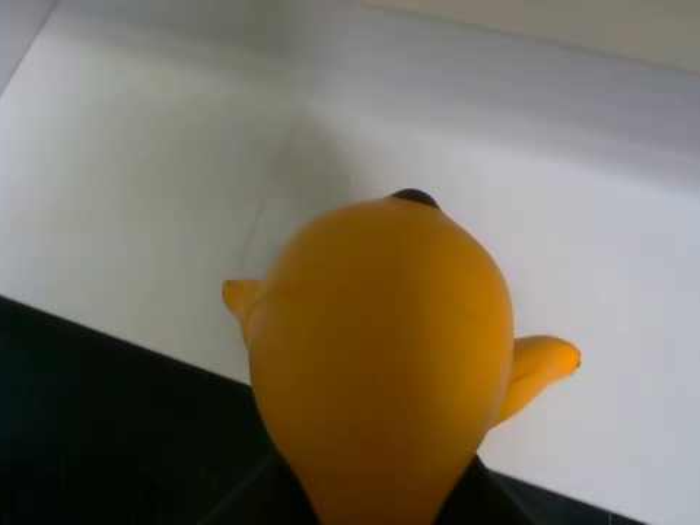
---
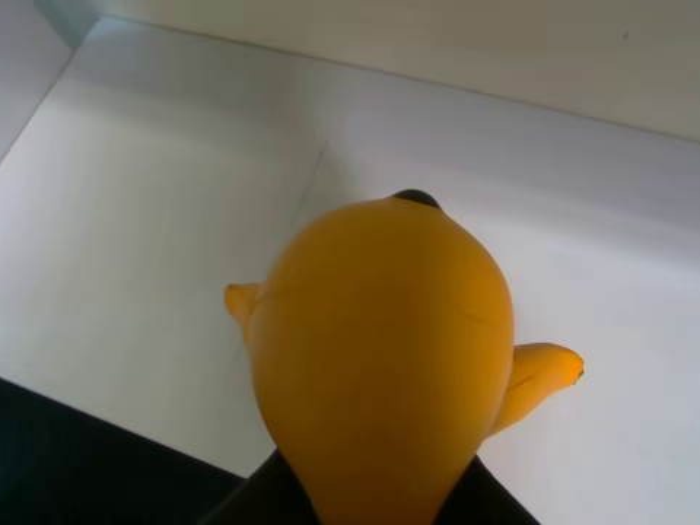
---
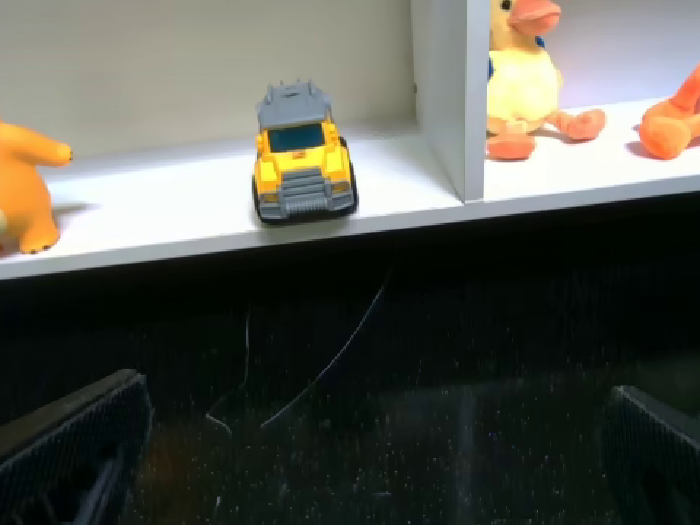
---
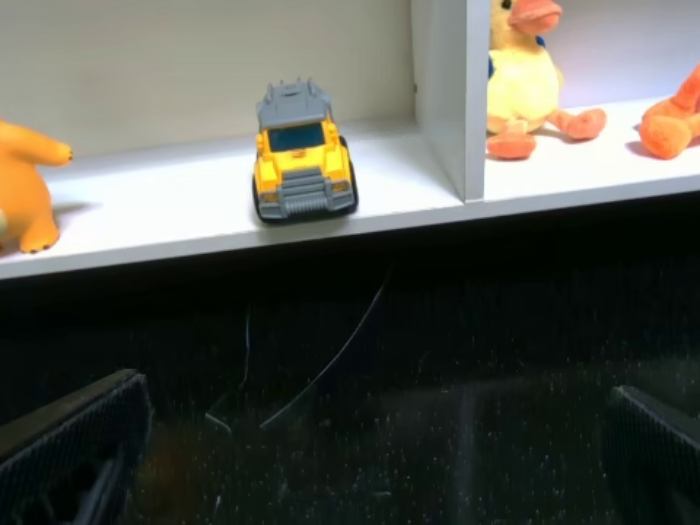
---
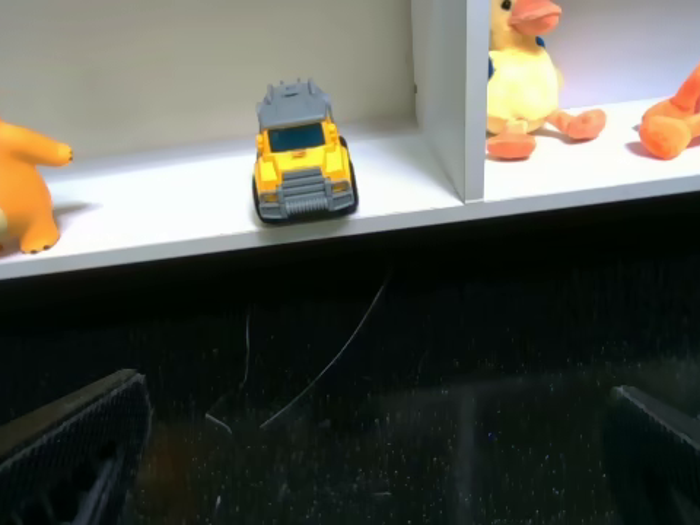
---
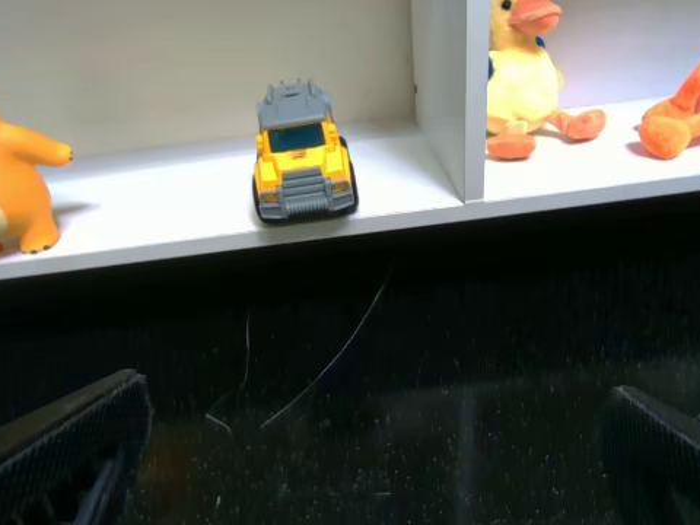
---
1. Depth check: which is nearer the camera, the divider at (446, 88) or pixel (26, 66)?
The divider at (446, 88) is closer to the camera.
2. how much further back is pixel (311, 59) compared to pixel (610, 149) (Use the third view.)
My estimate is 80 mm.
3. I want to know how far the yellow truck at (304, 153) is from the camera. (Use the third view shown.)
276 mm from the camera.
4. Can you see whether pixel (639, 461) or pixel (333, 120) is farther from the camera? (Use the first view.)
The farther one is pixel (333, 120).
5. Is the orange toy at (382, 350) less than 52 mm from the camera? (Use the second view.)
Nope.
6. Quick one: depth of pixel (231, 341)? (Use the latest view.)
Maybe 356 mm.
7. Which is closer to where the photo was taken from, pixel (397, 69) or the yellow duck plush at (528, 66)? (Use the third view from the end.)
The yellow duck plush at (528, 66) is the nearer one.
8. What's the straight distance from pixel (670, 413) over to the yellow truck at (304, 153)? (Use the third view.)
About 230 mm, straight-line.
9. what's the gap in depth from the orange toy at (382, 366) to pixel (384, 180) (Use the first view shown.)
Pixel (384, 180) is 140 mm farther back.
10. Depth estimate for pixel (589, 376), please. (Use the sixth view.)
288 mm.
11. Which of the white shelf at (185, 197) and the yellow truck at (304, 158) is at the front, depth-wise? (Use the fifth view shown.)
That would be the yellow truck.
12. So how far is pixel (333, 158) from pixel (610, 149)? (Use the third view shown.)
About 211 mm apart.
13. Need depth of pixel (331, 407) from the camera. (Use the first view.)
Pixel (331, 407) sits about 72 mm away.
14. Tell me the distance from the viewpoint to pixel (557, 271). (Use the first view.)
The camera is 193 mm from pixel (557, 271).
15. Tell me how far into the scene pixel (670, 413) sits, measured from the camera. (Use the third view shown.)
Maybe 81 mm.
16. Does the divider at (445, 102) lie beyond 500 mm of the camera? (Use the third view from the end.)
Nope.
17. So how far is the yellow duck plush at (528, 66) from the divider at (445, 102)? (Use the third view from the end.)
~75 mm
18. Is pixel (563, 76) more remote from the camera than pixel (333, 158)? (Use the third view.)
Yep.
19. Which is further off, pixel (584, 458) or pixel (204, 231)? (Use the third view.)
That's pixel (204, 231).
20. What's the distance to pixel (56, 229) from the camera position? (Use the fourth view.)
Maybe 321 mm.
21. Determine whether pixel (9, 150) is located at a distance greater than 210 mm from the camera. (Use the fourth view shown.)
Yep.
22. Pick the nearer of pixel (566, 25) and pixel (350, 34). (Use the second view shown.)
pixel (566, 25)
